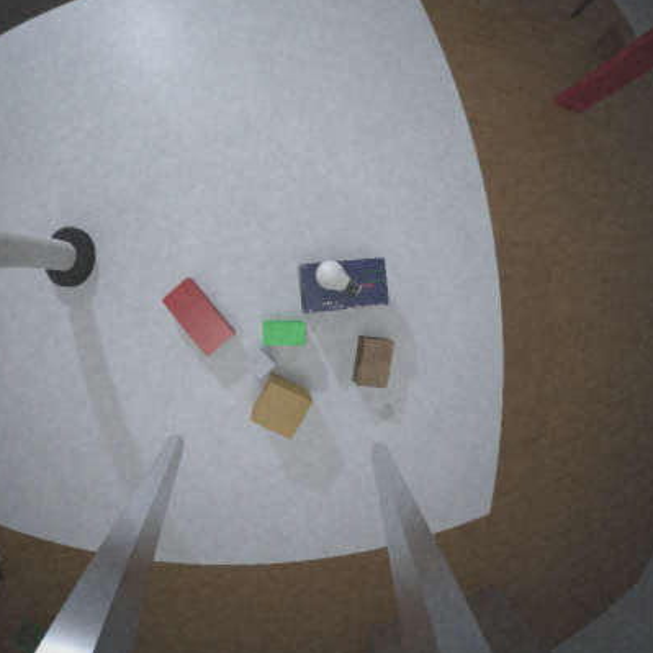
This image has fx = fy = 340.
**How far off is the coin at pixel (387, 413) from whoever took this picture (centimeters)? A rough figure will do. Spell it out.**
Forty-eight centimetres.

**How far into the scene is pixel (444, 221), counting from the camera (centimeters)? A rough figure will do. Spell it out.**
Forty-seven centimetres.

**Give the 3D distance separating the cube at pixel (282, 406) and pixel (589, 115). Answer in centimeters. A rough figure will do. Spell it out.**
Two hundred sixty-two centimetres.

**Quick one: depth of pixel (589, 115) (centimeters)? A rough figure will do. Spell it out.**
One hundred forty-eight centimetres.

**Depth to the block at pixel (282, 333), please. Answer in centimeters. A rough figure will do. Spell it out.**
Forty-one centimetres.

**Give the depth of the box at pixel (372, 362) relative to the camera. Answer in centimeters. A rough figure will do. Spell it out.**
Forty-three centimetres.

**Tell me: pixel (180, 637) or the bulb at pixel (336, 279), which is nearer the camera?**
The bulb at pixel (336, 279).

